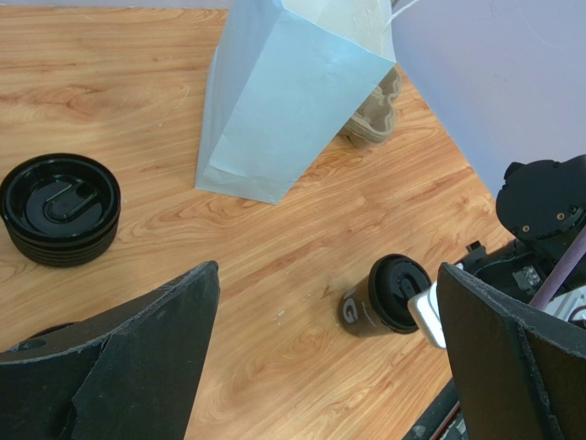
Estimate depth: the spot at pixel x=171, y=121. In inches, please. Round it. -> 22
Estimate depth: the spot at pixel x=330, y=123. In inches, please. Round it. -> 16
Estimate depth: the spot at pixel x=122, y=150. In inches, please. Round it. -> 19
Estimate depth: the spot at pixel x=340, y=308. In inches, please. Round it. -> 21
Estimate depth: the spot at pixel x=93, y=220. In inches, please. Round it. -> 15
